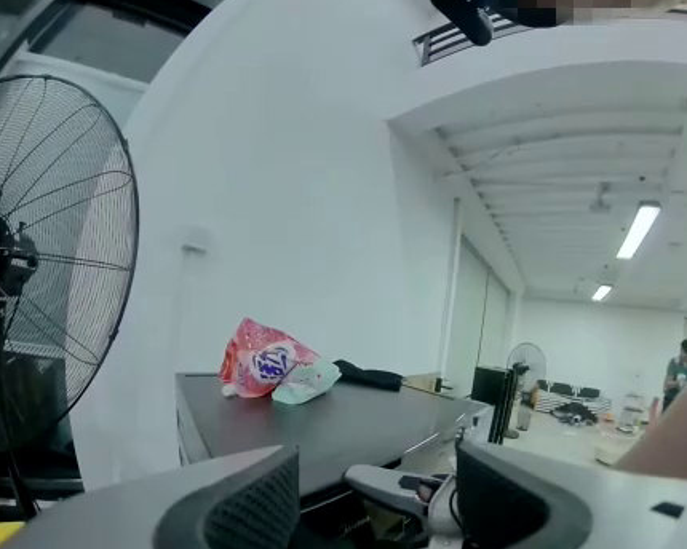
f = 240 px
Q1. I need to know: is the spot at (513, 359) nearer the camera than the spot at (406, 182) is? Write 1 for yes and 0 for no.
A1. 0

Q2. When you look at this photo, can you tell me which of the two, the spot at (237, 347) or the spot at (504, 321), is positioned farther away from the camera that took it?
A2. The spot at (504, 321)

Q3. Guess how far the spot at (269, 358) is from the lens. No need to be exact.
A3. 46 centimeters

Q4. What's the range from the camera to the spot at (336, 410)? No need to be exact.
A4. 42 centimeters

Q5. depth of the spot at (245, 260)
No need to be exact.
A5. 95 centimeters

